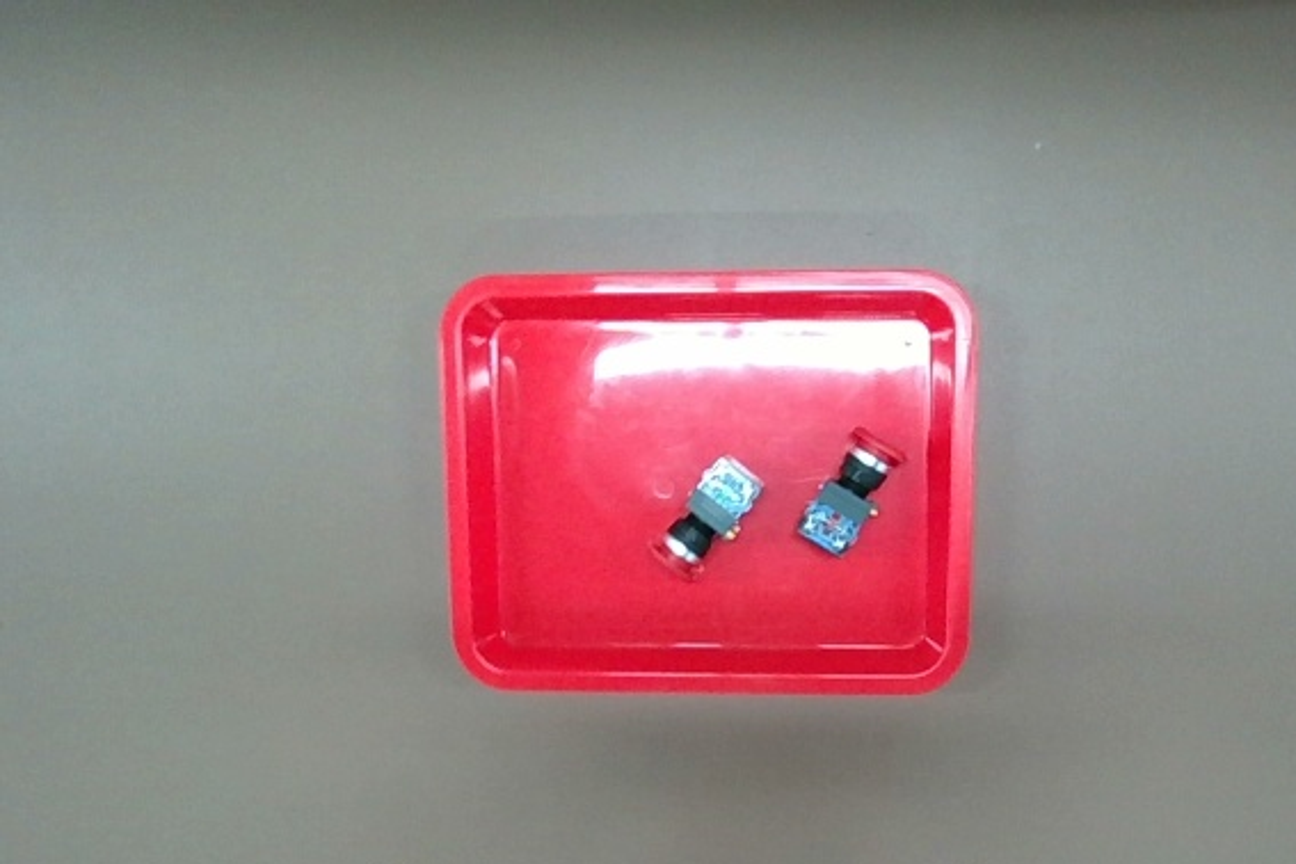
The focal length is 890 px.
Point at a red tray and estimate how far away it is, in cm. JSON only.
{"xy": [597, 389], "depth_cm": 58.0}
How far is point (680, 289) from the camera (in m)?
0.54
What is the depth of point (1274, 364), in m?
0.56
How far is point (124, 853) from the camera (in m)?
0.64
